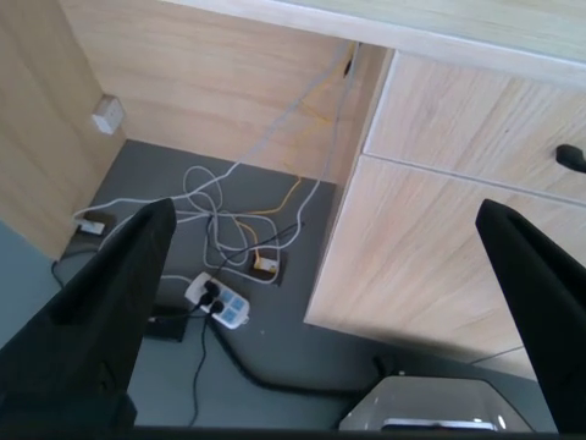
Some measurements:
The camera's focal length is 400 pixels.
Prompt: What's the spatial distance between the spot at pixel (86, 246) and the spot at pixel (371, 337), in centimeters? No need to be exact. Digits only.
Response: 78

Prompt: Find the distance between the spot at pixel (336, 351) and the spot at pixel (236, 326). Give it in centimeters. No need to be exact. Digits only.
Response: 26

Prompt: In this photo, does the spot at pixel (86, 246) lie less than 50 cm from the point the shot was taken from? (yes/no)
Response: no

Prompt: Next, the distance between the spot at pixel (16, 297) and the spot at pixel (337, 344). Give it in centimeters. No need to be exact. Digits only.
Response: 82

